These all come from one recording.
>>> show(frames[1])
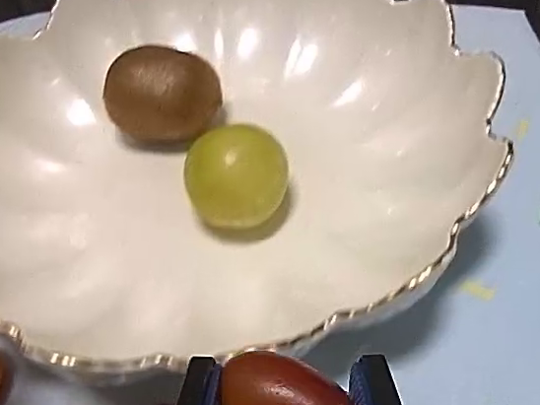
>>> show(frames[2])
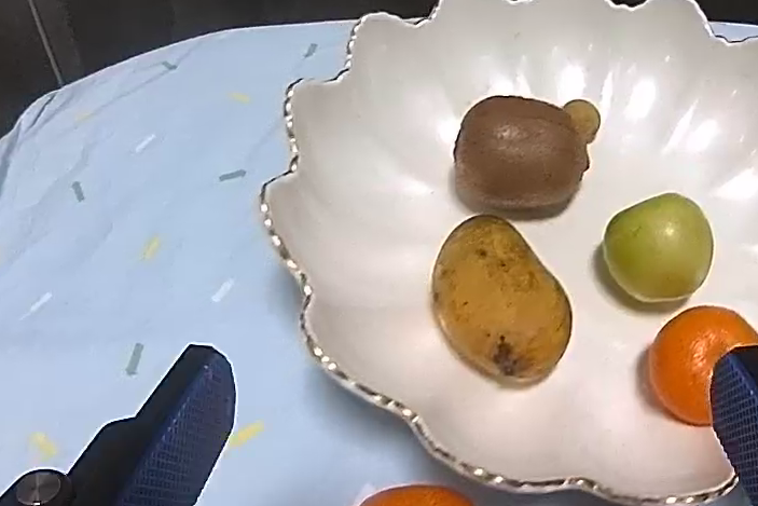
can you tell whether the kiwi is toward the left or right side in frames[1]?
left
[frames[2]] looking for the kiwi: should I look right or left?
right
